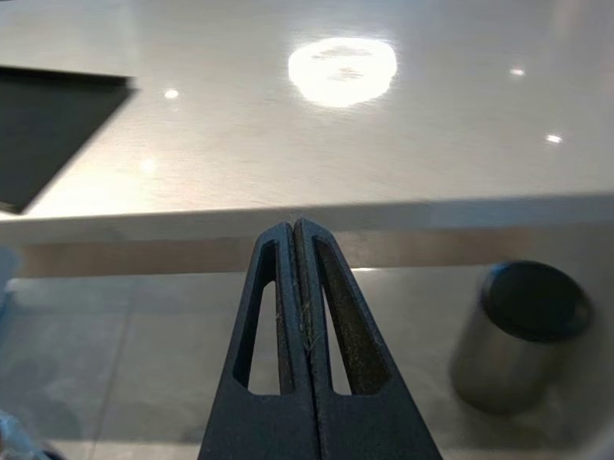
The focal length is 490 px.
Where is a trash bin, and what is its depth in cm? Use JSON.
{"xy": [532, 312], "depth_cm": 92.1}
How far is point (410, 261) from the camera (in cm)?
137.9
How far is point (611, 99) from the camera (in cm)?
49.4
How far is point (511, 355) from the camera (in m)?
0.946
